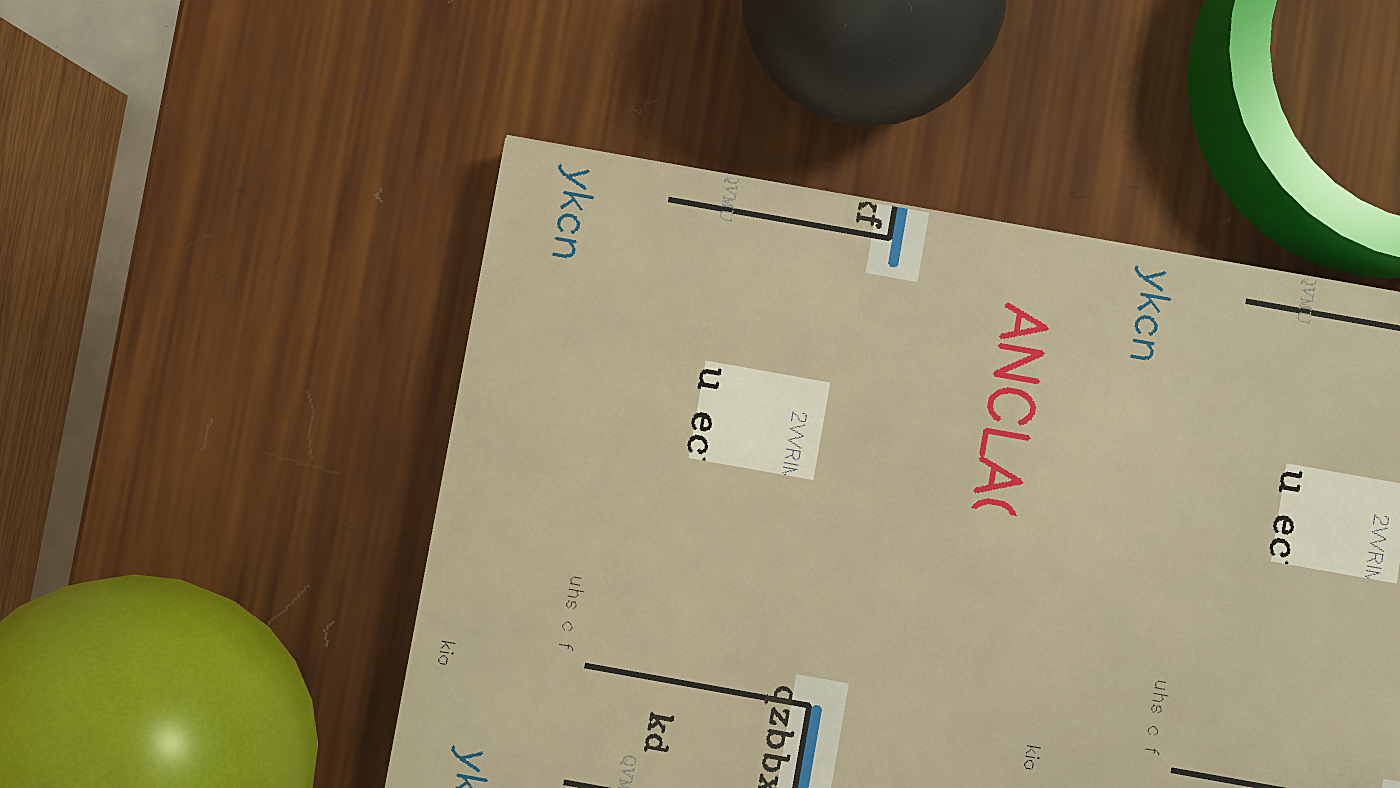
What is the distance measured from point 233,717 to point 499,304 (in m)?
0.101

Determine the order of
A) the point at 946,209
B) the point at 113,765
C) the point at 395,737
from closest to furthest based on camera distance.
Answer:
the point at 113,765 < the point at 395,737 < the point at 946,209

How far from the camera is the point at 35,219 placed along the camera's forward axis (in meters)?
0.876

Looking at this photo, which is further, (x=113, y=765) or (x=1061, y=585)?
(x=1061, y=585)

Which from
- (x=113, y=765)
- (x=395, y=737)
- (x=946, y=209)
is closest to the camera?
(x=113, y=765)

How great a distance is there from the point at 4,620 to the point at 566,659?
11.2 cm

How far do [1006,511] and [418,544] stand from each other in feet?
0.442

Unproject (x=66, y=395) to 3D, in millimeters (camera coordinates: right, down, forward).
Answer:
(-480, 1, 960)

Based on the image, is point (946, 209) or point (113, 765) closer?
point (113, 765)

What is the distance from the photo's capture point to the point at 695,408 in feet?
0.922

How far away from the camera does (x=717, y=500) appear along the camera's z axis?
280mm

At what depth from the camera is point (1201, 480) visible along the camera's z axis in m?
0.280

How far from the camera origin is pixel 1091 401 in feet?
0.922

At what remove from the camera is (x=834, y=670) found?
278 millimetres

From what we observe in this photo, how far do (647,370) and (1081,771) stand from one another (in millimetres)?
130

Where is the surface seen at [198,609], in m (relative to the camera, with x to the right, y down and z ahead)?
(-0.100, 0.043, 0.252)

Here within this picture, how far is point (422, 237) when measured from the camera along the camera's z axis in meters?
0.299

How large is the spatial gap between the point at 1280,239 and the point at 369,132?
21.5 cm

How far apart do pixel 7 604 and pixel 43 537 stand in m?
0.057

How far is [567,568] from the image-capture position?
27.9 cm

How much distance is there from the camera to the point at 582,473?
280mm

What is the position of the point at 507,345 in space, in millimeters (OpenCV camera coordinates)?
(-43, -11, 281)

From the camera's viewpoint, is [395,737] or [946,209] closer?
[395,737]
